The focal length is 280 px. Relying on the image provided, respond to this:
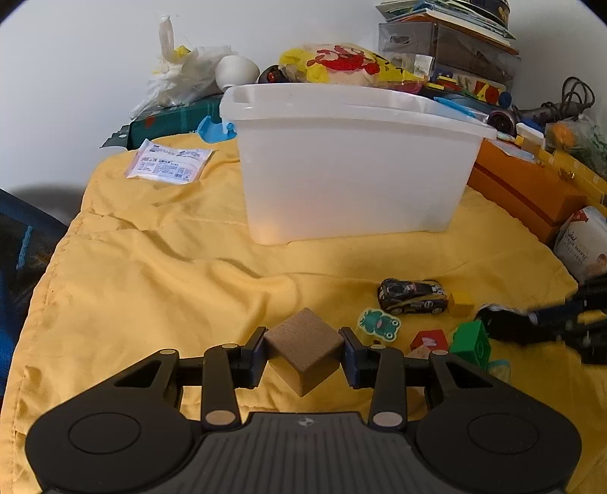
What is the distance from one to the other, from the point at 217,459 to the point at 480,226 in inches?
15.34

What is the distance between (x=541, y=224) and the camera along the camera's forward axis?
305 millimetres

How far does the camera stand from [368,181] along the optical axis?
24.8 centimetres

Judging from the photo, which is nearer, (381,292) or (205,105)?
(381,292)

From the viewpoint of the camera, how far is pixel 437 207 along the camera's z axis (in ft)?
0.941

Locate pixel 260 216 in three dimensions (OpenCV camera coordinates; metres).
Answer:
(-0.039, -0.049, 0.258)

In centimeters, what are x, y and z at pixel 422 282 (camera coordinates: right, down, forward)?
(10.3, 1.1, 22.7)

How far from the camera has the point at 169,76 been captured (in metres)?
0.398

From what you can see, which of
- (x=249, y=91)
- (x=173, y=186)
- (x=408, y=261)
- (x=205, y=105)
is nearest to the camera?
(x=408, y=261)

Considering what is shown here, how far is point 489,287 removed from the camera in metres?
0.243

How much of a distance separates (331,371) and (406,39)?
2.263ft

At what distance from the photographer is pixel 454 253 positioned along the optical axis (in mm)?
285

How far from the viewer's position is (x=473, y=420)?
2.13 inches

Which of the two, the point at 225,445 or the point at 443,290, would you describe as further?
the point at 443,290

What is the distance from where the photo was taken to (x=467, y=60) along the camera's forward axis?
1.424ft

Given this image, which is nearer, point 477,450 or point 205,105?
point 477,450

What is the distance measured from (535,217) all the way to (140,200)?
55.8 centimetres

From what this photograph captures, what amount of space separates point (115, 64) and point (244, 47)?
1.065 ft

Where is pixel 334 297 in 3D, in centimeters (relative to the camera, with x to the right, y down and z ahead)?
(2.6, 2.3, 22.9)

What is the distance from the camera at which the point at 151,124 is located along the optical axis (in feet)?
1.389

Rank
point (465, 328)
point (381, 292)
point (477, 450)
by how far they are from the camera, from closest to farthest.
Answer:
point (477, 450)
point (465, 328)
point (381, 292)

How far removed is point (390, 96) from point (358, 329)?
1.081 ft

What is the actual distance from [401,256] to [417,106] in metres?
0.237
